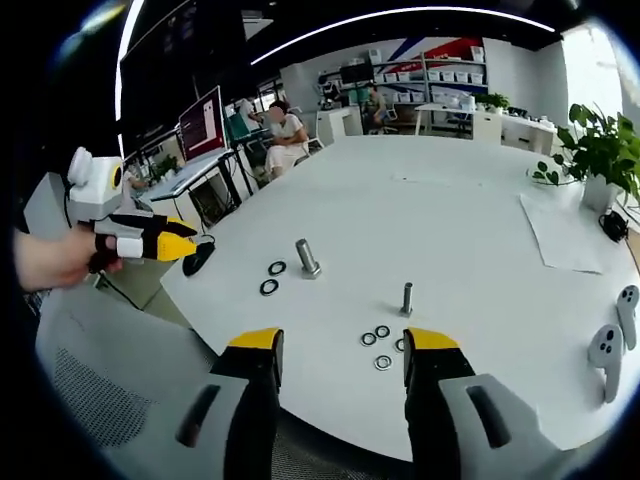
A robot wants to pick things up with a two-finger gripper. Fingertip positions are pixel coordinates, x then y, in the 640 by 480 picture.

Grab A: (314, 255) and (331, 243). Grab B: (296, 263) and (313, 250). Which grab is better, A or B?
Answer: B

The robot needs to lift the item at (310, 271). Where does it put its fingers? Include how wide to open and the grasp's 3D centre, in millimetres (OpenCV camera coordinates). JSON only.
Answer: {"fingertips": [[297, 264], [314, 249]], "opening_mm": 39, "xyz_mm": [-49, 30, 335]}

